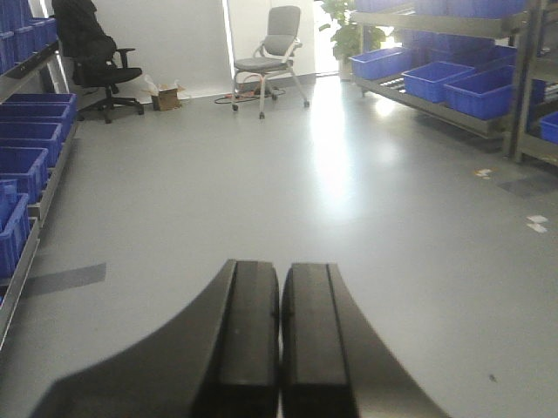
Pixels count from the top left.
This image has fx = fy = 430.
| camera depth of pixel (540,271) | 61 inches |
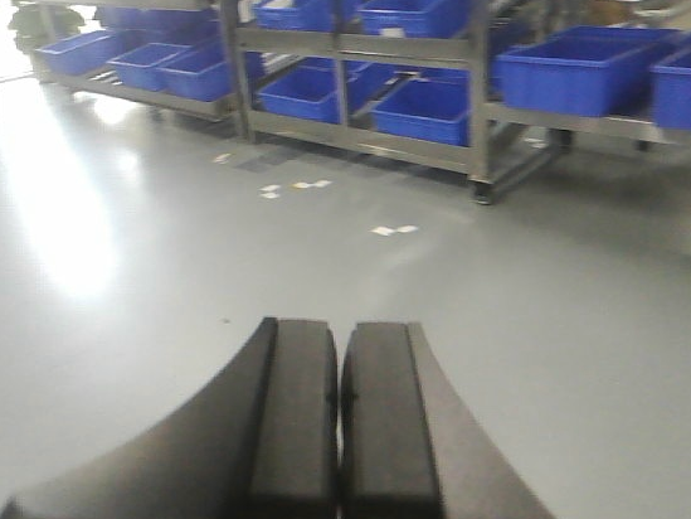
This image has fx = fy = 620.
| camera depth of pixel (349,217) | 83 inches |
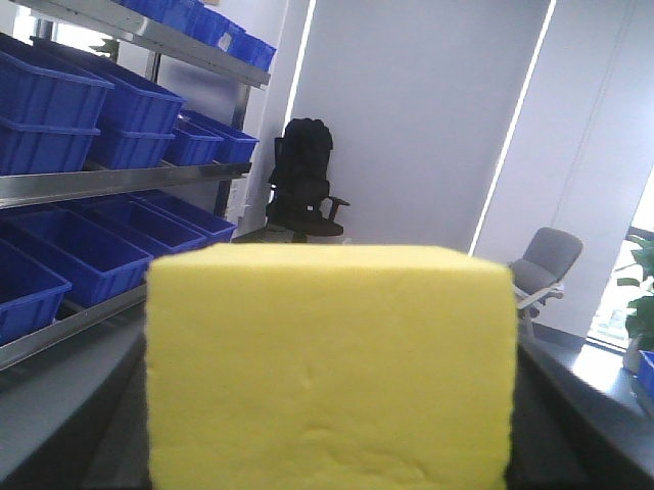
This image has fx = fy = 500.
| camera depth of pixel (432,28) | 144 inches |
